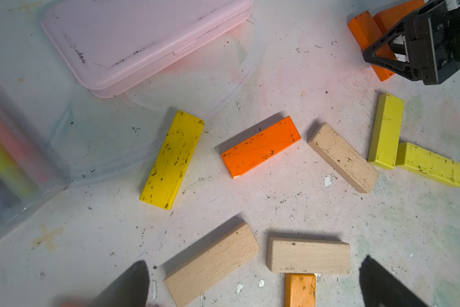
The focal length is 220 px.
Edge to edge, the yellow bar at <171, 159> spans 3.0 cm.
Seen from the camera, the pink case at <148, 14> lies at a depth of 21.5 cm.
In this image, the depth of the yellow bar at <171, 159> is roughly 21.4 cm.
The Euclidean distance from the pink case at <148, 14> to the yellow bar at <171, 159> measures 13.5 cm.
